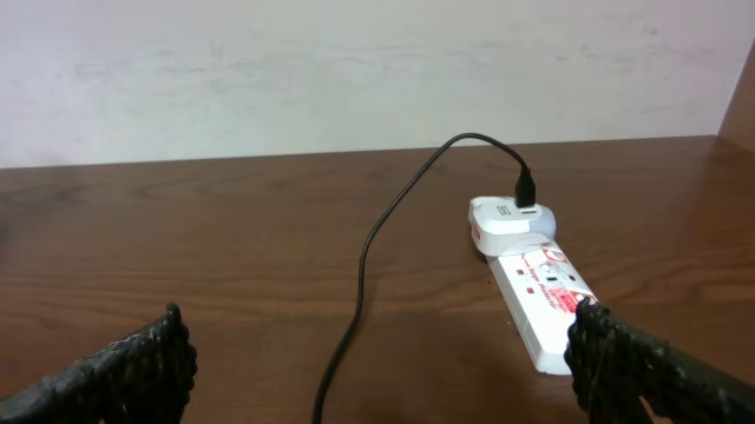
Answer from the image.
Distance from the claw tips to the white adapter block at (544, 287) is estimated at 9.6 inches.
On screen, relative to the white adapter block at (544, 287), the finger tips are lower.
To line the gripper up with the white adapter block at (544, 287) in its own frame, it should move 5.2 inches right and 4.2 inches down.
